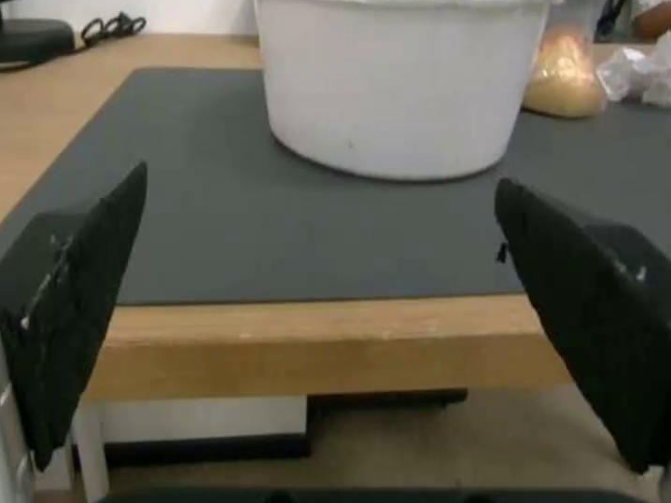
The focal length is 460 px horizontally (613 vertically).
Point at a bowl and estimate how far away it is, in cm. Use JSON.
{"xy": [401, 69], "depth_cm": 27.4}
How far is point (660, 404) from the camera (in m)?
0.075
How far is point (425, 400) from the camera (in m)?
1.231
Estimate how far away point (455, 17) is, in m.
0.261
